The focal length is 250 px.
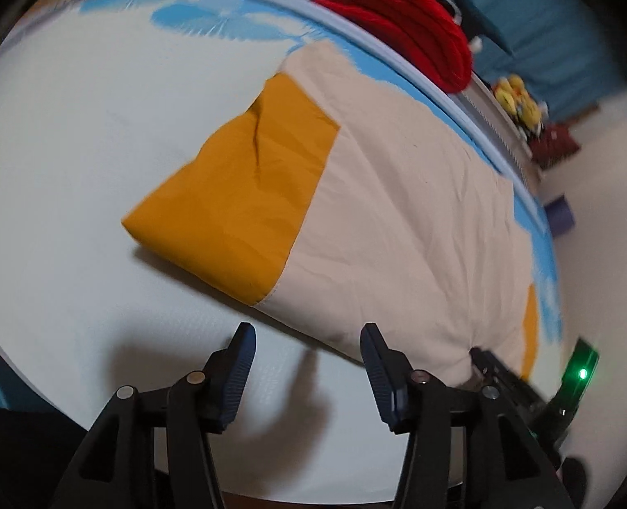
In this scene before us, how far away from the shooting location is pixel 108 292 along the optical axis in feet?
0.395

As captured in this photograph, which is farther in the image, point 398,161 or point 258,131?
point 398,161

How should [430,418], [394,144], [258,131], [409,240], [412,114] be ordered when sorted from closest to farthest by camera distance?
[430,418], [258,131], [409,240], [394,144], [412,114]

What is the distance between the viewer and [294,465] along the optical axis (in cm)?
13.5

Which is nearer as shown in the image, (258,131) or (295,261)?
(295,261)

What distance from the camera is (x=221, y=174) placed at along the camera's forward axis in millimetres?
143

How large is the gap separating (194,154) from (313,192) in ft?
0.352

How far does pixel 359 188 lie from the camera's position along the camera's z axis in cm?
19.5

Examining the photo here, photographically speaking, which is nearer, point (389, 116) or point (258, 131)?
point (258, 131)

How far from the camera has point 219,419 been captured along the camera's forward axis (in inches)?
2.33

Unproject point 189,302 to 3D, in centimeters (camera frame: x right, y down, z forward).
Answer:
(-8.0, 3.0, 14.6)

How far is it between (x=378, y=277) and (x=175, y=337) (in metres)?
0.140

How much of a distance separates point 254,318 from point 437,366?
0.529 feet

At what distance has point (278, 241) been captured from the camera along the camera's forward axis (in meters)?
0.141

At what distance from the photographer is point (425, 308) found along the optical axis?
0.179m

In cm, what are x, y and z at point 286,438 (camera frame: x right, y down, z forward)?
(-1.8, 12.8, 14.2)

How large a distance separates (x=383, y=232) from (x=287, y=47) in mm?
367

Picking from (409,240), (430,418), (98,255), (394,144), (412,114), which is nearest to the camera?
(430,418)

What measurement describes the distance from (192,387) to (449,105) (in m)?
0.851

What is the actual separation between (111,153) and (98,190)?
37mm

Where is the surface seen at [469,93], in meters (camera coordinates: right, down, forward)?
(0.824, -0.858, 0.935)

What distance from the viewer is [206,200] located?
0.424 ft

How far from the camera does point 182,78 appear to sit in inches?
7.88
